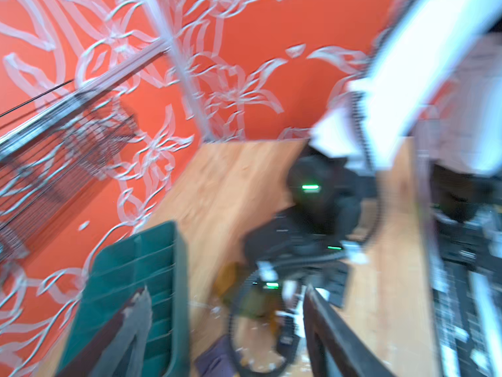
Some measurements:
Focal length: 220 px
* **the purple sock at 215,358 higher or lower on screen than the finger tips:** Lower
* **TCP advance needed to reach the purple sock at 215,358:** 0.146 m
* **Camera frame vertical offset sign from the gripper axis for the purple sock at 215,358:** Down
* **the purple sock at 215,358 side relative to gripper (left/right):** Left
